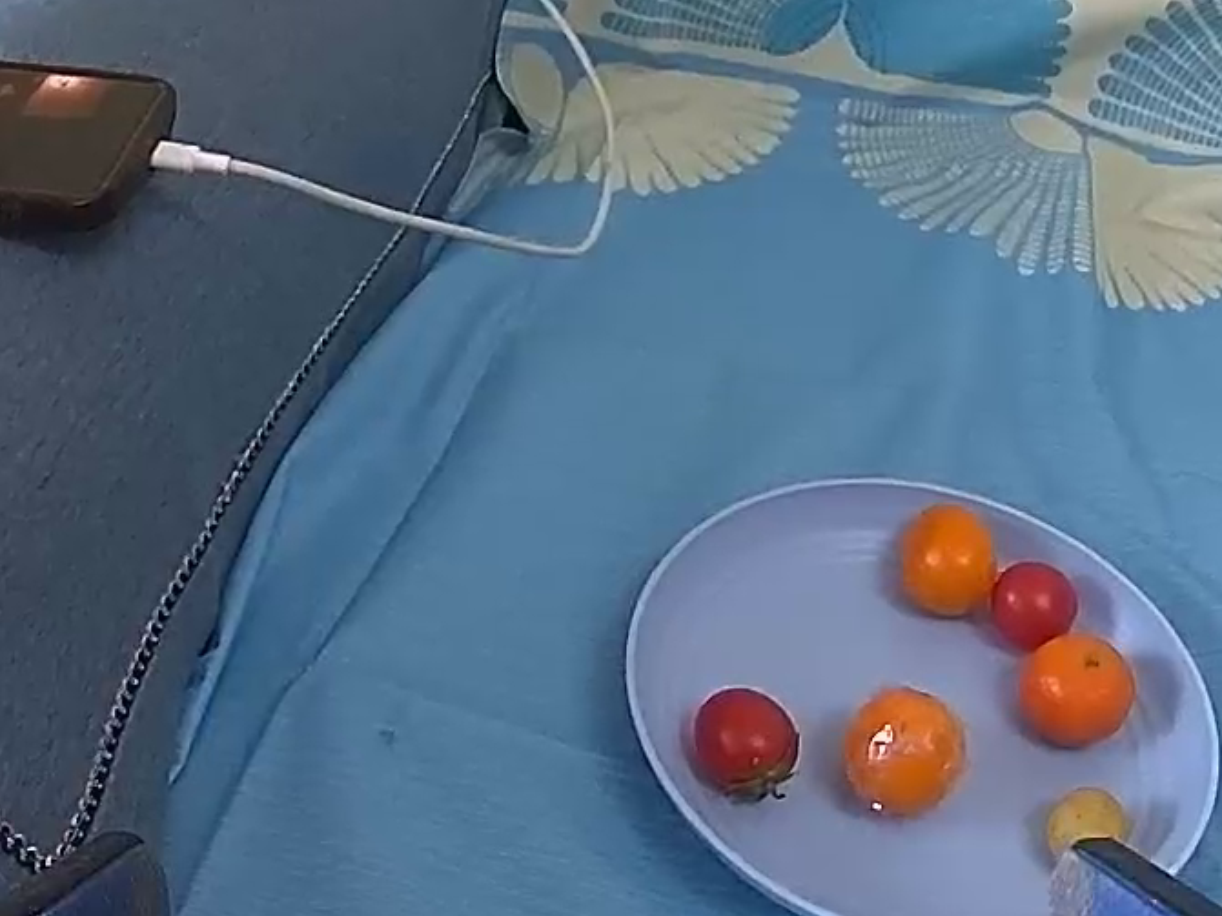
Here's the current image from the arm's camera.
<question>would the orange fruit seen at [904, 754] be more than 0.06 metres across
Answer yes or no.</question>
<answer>no</answer>
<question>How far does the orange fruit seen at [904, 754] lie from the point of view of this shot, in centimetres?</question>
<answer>39.0 centimetres</answer>
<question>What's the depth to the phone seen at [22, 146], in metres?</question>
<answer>0.356 metres</answer>
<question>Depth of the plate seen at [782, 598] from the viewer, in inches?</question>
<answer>18.3 inches</answer>
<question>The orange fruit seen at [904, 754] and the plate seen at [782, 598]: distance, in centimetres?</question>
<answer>9.0 centimetres</answer>
